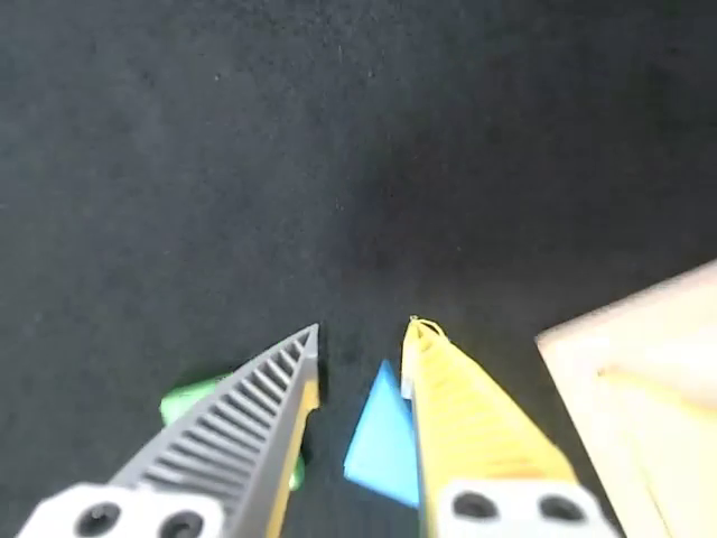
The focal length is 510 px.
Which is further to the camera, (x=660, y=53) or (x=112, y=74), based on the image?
(x=112, y=74)

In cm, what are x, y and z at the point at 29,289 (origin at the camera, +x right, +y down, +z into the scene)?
(-9.7, 0.8, 15.6)

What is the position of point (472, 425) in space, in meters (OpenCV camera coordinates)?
(0.023, 0.030, 0.094)

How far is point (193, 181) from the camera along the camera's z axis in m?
0.143

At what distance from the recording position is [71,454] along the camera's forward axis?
163 mm

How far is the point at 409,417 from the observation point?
136 mm

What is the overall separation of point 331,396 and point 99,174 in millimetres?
92

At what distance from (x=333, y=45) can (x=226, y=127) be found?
0.036 m

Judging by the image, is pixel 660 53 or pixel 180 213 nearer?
pixel 660 53

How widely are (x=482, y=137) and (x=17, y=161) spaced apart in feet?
0.435

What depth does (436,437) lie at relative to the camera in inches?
3.62

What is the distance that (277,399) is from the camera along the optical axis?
0.335ft

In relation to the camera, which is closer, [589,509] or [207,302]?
[589,509]

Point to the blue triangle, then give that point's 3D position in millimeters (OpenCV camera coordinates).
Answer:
(383, 443), at (10, 49, 138)

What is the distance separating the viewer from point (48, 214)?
0.497 feet

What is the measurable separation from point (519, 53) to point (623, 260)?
0.188 ft

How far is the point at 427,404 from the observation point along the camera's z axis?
10.1 cm

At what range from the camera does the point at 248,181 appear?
140mm
